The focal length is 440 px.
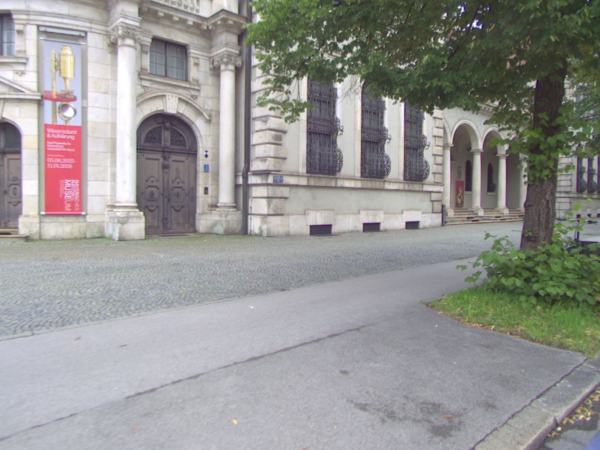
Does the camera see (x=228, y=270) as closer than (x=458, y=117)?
Yes

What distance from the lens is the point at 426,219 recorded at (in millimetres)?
21204

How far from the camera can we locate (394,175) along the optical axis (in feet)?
63.4

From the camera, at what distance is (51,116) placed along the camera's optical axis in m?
12.0

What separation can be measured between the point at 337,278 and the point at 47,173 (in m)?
9.19

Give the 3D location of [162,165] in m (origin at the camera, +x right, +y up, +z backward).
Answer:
(-4.63, 1.94, -14.53)

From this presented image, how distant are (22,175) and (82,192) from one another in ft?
5.43

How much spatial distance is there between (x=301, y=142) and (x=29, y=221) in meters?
8.84

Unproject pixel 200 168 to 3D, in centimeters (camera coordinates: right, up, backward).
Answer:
(-354, 194, -1535)

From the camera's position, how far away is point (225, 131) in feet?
48.8

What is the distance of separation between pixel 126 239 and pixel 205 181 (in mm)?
3952

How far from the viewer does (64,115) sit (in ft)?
39.9

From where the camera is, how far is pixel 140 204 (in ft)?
46.0

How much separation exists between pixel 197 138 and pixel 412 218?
10.3 m

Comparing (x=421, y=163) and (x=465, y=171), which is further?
(x=465, y=171)

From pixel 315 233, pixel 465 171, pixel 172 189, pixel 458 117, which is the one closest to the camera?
pixel 172 189

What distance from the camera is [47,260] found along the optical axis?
8.95 m

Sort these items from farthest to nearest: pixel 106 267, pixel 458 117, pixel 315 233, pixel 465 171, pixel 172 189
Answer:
pixel 465 171 > pixel 458 117 > pixel 315 233 > pixel 172 189 > pixel 106 267

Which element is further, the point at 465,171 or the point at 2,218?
the point at 465,171

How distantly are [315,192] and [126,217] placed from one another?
6.72 meters

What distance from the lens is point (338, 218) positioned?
16.8 meters

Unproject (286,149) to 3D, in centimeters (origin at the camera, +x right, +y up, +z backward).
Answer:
(-46, 247, -1482)

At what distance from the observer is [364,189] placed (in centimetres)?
1794
